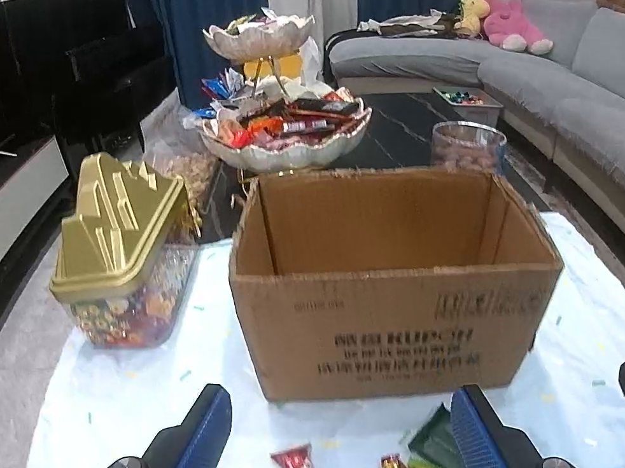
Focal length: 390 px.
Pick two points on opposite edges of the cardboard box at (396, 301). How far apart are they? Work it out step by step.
Actual size ≈ 20.1 cm
Edges: (392, 170), (400, 393)
Size in pixels = √((400 - 392)² + (393 - 170)²) = 223 px
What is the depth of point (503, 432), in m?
0.083
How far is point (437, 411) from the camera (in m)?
0.315
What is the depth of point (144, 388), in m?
0.355
